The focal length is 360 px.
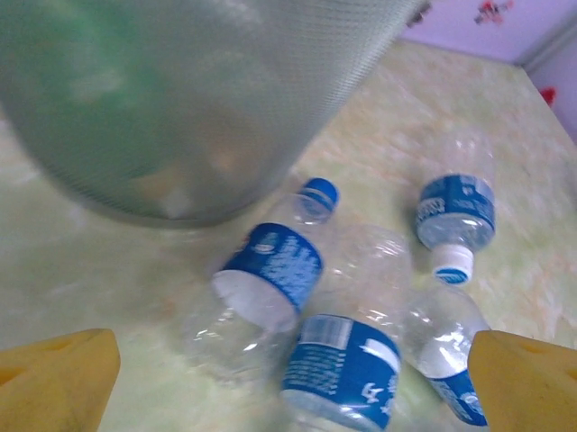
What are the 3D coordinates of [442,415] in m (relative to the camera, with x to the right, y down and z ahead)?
(0.115, 0.149, 0.262)

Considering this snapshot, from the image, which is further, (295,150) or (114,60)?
(295,150)

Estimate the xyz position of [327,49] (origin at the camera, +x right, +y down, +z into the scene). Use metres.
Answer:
(0.015, -0.062, 0.132)

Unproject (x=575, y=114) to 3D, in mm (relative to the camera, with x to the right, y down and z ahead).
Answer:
(521, -184, 637)

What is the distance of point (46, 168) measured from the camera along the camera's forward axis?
0.726 ft

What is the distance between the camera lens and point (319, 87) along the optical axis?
0.506ft

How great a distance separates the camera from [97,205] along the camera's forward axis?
0.228m

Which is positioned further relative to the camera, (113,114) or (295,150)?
(295,150)

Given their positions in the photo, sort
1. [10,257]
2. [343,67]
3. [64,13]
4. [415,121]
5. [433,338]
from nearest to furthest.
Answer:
1. [64,13]
2. [343,67]
3. [10,257]
4. [433,338]
5. [415,121]

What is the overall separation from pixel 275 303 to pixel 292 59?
12.1cm

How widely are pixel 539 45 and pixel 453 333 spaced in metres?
0.667

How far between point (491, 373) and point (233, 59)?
124 mm

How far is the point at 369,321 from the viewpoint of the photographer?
0.208m

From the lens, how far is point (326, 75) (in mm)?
147

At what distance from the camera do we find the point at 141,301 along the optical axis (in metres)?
0.219

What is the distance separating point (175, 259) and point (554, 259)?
422 millimetres

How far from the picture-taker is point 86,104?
0.492 feet

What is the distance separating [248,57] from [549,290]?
0.412 meters

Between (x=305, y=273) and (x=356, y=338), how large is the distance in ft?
0.152

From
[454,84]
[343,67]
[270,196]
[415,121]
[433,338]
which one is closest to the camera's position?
[343,67]

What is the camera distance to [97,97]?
0.474 ft

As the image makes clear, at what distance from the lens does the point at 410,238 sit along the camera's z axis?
0.334 metres

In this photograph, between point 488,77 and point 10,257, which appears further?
point 488,77
